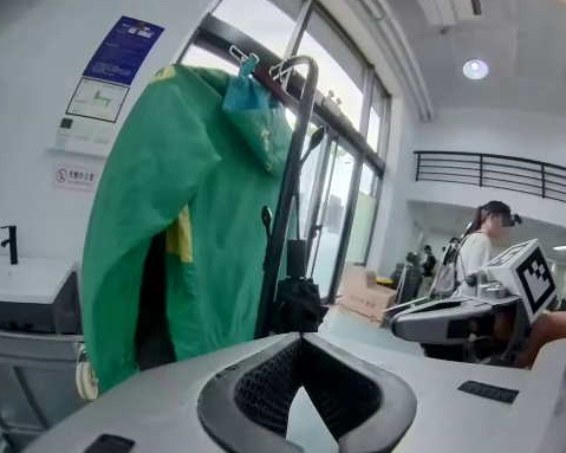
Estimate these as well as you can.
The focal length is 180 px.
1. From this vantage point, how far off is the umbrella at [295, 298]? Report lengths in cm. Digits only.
27.1
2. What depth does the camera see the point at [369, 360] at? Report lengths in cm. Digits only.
6.1
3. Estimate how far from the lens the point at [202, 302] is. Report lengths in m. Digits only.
0.297
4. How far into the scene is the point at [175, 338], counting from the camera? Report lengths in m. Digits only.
0.257
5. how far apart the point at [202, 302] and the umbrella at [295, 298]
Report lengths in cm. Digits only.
17.3
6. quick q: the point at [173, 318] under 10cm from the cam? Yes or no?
no
